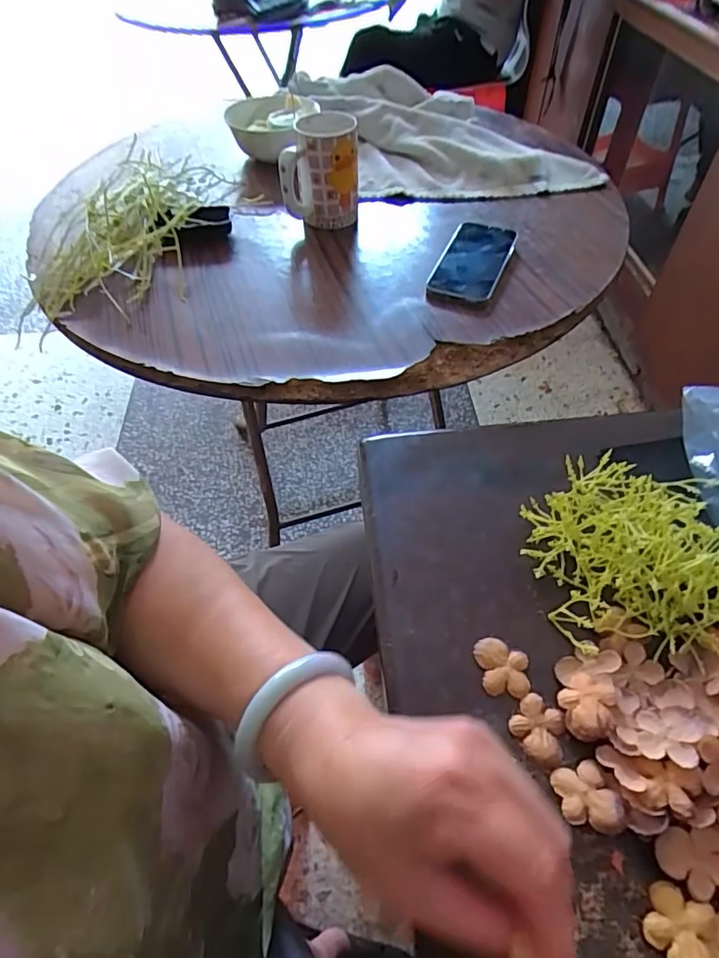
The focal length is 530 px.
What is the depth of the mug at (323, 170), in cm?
71.6
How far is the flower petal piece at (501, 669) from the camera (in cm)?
32.7
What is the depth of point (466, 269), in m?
0.66
